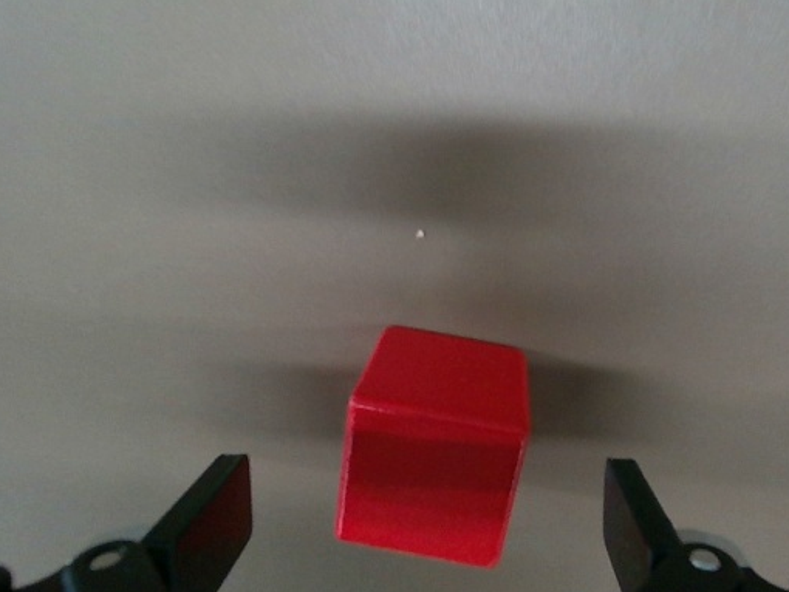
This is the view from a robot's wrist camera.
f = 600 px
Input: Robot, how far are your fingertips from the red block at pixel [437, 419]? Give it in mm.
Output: Roughly 15 millimetres.
